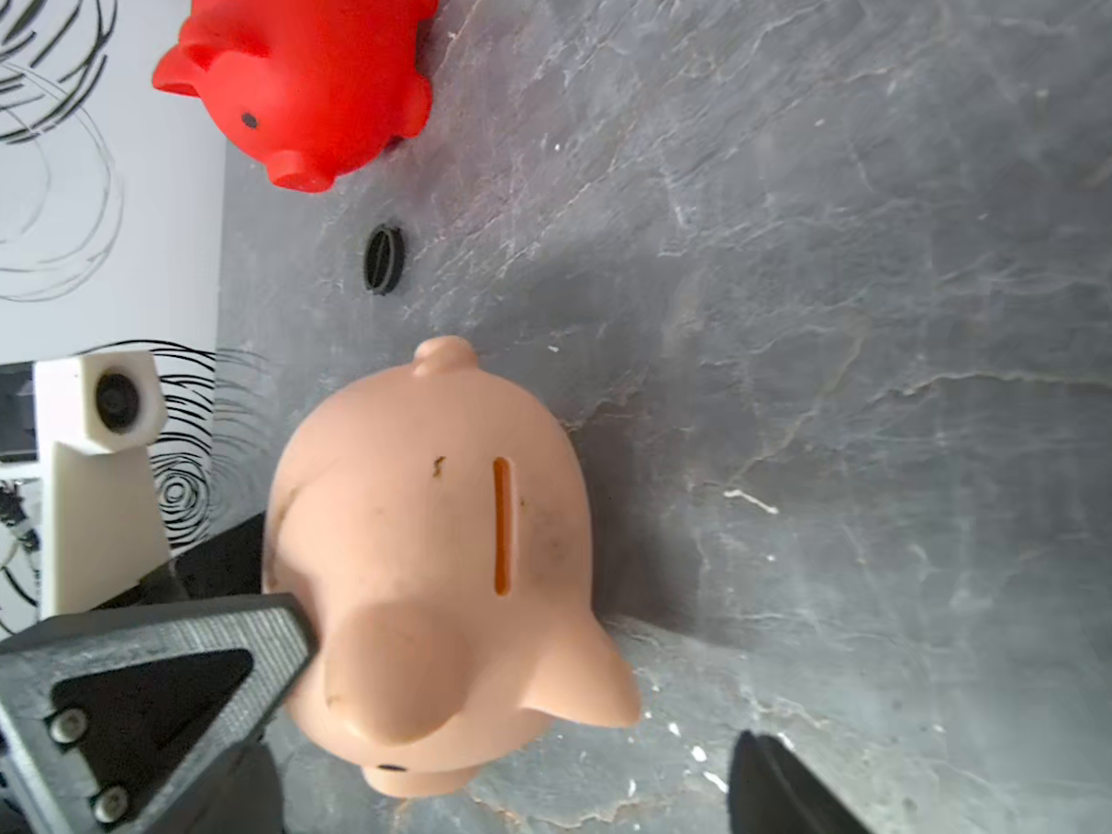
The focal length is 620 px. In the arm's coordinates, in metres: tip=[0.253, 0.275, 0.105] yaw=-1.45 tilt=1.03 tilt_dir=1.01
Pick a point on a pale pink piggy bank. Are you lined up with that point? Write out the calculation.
Pale pink piggy bank: pixel (431, 536)
Spot straight below the gripper: (812, 664)
Gap right in the picture ≈ -0.049 m
Gap up in the picture ≈ 0.029 m
Picture right, in the arm's axes = (cos(yaw), sin(yaw)) = (cos(-1.45), sin(-1.45)) = (0.121, -0.993)
Picture up, in the arm's axes = (-sin(yaw), cos(yaw)) = (0.993, 0.121)
Move = gap right × picture right + gap up × picture up = -0.049 × (0.121, -0.993) + 0.029 × (0.993, 0.121) = (0.023, 0.052) m
New position = tip + move = (0.253, 0.275) + (0.023, 0.052) = (0.276, 0.327) m
Length of the move = √(0.023² + 0.052²) = 0.057 m
Lined up (within 0.02 m)? 0.057 ≥ 0.02, so no
